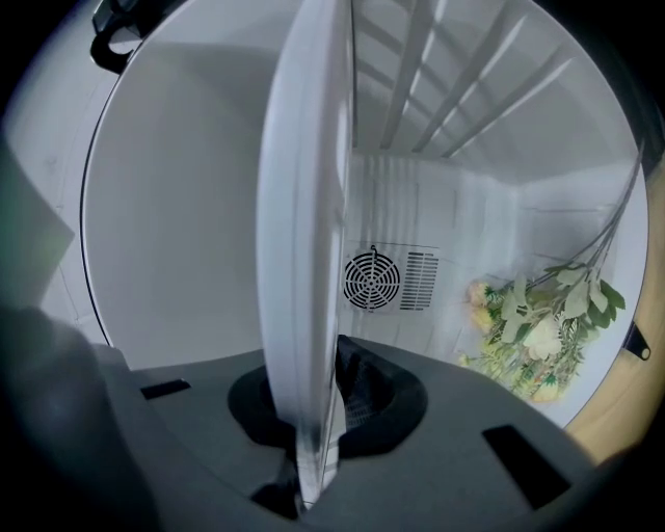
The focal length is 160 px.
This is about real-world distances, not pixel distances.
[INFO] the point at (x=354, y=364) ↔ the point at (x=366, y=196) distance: 18.8cm
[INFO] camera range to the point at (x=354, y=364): 7.7cm
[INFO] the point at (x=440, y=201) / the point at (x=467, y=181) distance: 6.1cm
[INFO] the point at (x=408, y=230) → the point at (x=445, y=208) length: 6.7cm
